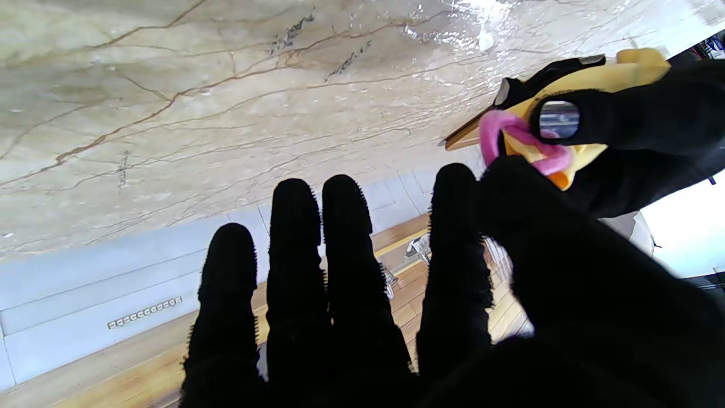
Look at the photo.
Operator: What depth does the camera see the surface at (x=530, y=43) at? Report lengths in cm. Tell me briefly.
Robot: The estimated depth of the surface at (x=530, y=43) from the camera is 30.4 cm.
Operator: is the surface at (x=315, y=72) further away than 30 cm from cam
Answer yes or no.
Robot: No.
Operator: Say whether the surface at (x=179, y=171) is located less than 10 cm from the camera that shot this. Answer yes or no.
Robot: No.
